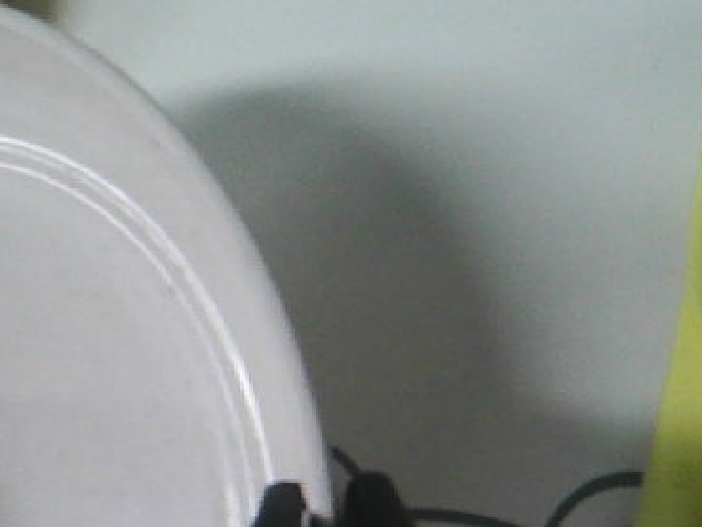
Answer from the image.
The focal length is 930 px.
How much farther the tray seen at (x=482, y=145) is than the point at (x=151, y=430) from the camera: 63 millimeters.
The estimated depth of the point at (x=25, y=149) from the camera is 166 millimeters.
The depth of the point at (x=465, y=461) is 186 millimeters.
